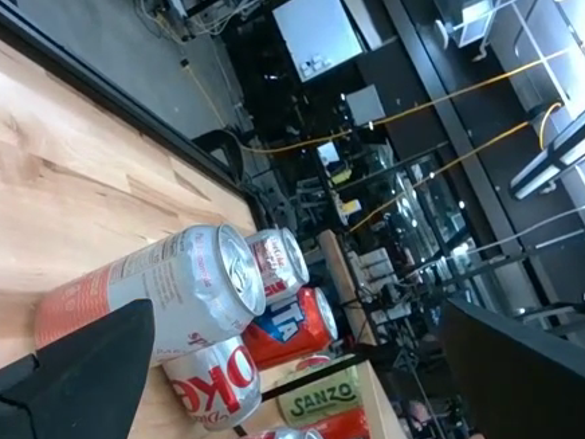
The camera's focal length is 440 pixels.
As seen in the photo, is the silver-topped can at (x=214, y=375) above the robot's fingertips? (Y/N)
N.
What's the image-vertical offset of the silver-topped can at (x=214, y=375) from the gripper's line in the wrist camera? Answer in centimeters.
Offset is 15.0 cm down.
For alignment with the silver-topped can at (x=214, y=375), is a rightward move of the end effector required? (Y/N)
N.
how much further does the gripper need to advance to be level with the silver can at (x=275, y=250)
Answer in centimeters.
Estimated 25.1 cm.
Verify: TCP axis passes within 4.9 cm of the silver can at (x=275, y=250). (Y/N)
N.
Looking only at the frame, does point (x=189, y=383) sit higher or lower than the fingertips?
Point (x=189, y=383) is lower in the frame.
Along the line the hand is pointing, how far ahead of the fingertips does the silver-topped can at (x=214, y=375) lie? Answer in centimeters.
Close to 17.8 cm.
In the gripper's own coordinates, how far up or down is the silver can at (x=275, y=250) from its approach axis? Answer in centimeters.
You'd move 7.7 cm down.
